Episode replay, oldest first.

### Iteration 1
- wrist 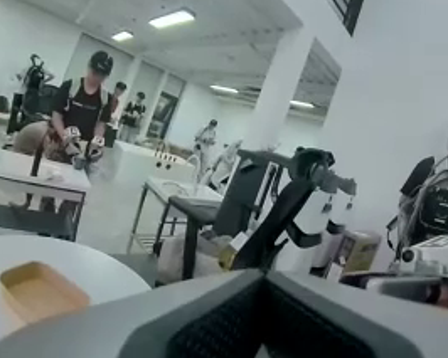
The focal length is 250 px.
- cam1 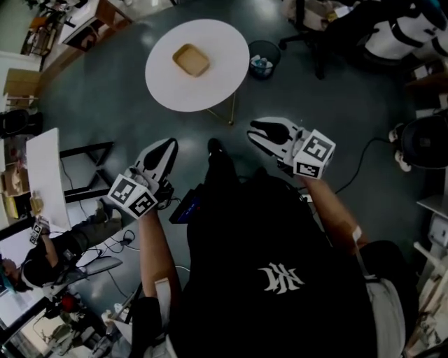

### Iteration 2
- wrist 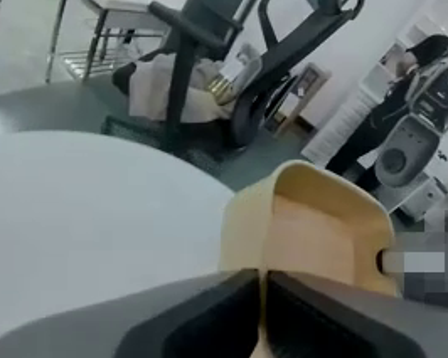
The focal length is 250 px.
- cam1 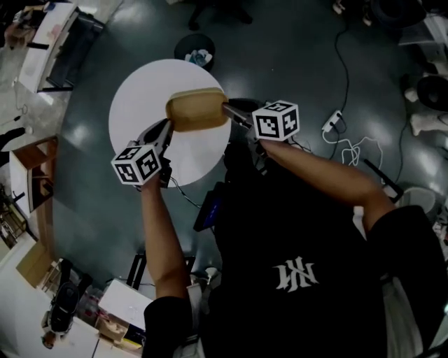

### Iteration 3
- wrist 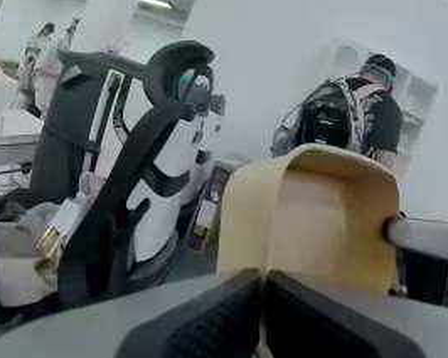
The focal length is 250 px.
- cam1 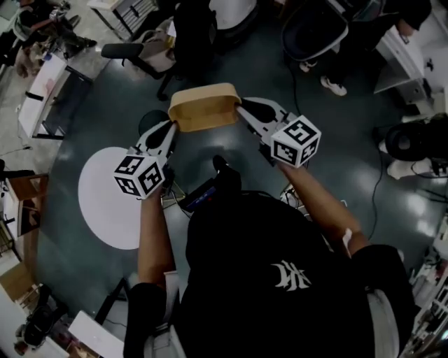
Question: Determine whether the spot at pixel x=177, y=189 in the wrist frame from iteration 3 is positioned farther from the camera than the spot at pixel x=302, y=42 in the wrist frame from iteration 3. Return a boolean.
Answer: false

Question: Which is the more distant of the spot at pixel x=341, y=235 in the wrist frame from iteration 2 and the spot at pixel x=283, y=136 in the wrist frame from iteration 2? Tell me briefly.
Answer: The farther one is the spot at pixel x=283, y=136 in the wrist frame from iteration 2.

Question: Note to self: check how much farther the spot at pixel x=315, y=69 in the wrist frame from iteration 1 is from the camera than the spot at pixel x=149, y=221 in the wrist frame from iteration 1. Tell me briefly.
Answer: Something like 0.52 m.

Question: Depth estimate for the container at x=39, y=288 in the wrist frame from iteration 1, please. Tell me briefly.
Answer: Depth: 0.44 m.

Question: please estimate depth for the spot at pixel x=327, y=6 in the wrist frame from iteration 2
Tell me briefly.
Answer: 0.64 m from the camera.

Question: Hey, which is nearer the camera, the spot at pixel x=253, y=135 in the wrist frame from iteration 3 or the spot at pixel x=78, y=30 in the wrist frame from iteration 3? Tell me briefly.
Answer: Should be the spot at pixel x=78, y=30 in the wrist frame from iteration 3.

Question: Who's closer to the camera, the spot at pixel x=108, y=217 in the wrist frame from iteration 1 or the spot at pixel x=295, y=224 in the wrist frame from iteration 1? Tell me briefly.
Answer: The spot at pixel x=295, y=224 in the wrist frame from iteration 1 is in front.

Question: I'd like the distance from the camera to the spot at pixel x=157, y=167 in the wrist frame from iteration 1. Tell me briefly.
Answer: Around 4.40 m.

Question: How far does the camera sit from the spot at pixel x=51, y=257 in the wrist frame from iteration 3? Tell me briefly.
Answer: 0.61 m or so.

